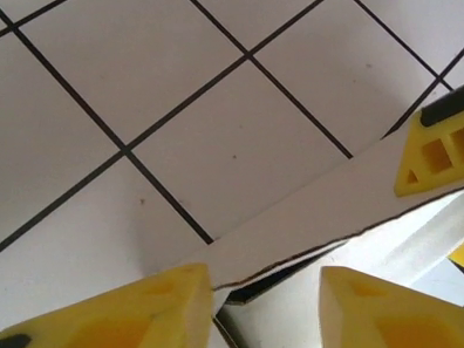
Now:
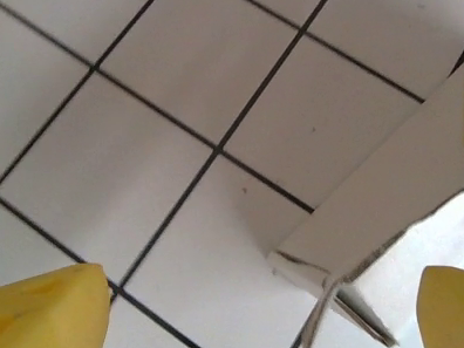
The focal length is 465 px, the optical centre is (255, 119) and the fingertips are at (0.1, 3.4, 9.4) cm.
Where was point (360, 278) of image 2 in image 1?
[257, 299]
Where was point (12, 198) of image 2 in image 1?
out of view
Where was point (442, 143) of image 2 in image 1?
[369, 188]
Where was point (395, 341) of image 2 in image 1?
out of view
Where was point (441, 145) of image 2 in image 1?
[367, 190]
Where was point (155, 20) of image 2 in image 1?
out of view
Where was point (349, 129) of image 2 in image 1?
[272, 166]
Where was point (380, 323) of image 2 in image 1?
out of view
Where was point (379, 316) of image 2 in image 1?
out of view
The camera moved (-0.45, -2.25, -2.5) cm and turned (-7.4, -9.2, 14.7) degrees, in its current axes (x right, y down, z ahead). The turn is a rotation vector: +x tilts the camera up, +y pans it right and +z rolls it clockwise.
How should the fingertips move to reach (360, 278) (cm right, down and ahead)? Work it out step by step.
Same point in image 1: (257, 299)
Lens distortion: small
With the camera's turn undone = (257, 299) rotated by (7.4, 9.2, -14.7) degrees = (368, 221)
Disparity in y = 221 − 278 = -57 px
Pixels from centre = 221 − 119 = 102 px
Depth = (focal length × move down − pixels from centre × move ahead) ÷ disparity = (465 × (-2.25) − 102 × (-2.5)) ÷ (-57) = (-1046.25 − (-255)) ÷ (-57) = -791.25 ÷ (-57) = 13.9 cm
Right of the camera = (x − centre x) × depth ÷ focal length = (360 − 255) × 13.9 ÷ 465 = 3.1 cm
Down from the camera = (y − centre y) × depth ÷ focal length = (278 − 119) × 13.9 ÷ 465 = 4.8 cm
Offset = (right, down, depth) − fingertips = (3.1, 4.8, 13.9) − (0.1, 3.4, 9.4) = (3.0, 1.4, 4.5) cm
If I closed now, would that point be between the fingertips? no
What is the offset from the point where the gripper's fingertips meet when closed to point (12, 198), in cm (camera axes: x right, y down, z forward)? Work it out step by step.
Same point in image 1: out of view, so can't triangulate
Depth ≈ 28.0 cm
Right of the camera ≈ -14.8 cm
Down from the camera ≈ 4.8 cm
Offset = (right, down, depth) − fingertips = (-14.8, 4.8, 28.0) − (0.1, 3.4, 9.4) = (-14.9, 1.4, 18.6) cm
If I closed now, would that point be between the fingertips? no
